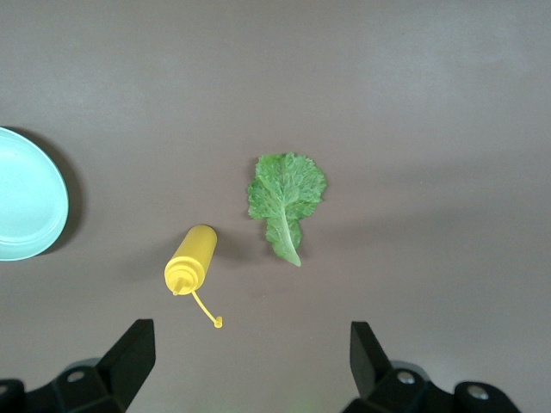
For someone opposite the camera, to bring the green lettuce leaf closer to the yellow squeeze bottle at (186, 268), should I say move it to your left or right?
right
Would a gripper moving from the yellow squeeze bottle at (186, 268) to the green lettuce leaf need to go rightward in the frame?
yes
